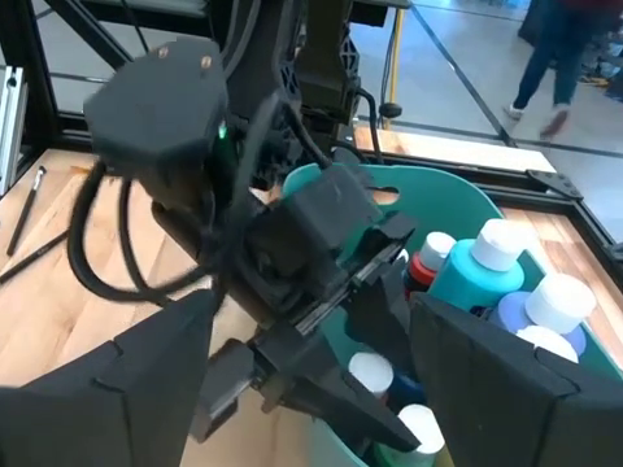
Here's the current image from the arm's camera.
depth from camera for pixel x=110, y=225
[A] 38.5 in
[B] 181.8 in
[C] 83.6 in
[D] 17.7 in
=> [D]
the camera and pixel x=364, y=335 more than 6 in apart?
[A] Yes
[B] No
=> [A]
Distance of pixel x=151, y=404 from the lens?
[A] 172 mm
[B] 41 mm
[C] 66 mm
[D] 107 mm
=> [C]
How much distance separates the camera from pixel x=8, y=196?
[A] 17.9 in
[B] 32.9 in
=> [A]
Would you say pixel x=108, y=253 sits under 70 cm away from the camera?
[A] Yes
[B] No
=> [A]
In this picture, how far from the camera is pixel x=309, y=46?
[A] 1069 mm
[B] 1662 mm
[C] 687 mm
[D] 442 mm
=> [D]
